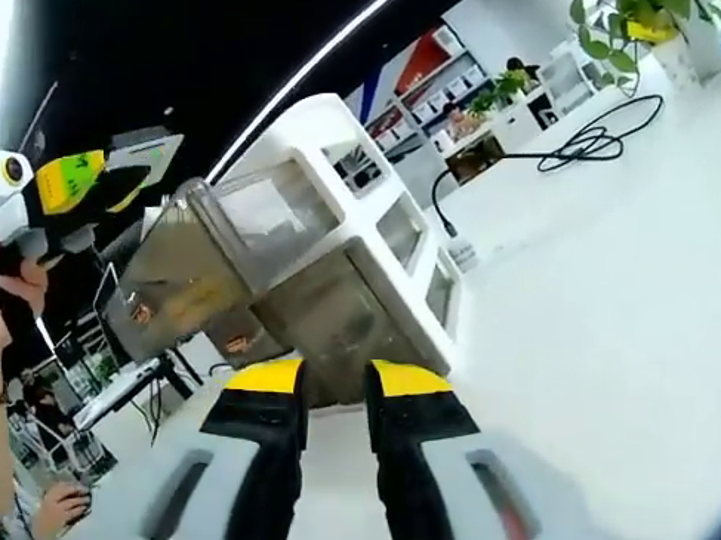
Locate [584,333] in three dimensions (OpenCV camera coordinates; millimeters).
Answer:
(149, 47, 167)

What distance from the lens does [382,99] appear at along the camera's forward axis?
15.433 feet

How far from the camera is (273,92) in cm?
363.0

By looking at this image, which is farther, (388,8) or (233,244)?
(388,8)

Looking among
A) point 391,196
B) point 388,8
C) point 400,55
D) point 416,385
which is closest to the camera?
point 416,385

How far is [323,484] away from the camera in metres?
0.193

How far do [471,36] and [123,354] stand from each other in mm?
5439

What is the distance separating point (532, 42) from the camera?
3.292 m

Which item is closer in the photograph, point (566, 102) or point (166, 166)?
point (566, 102)

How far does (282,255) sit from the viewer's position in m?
0.146

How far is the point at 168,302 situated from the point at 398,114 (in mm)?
5278

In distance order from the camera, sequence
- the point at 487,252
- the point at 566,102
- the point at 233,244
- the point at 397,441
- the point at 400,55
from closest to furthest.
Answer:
1. the point at 397,441
2. the point at 233,244
3. the point at 487,252
4. the point at 566,102
5. the point at 400,55

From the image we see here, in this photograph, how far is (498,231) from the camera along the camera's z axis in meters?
0.415

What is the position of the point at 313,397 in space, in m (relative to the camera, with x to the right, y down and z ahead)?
(-0.043, 0.124, 0.282)

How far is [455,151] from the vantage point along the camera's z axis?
2.810 m

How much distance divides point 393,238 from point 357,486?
0.650 feet

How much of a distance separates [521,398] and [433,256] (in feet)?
0.534

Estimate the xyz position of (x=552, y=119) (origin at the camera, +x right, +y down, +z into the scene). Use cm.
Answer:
(179.5, -127.8, 220.4)

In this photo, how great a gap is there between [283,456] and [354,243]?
14.8 cm

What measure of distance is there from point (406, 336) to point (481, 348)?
71 millimetres

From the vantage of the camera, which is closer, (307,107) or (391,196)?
(307,107)

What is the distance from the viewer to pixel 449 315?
0.945ft

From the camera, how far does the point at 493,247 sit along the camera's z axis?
1.255 feet
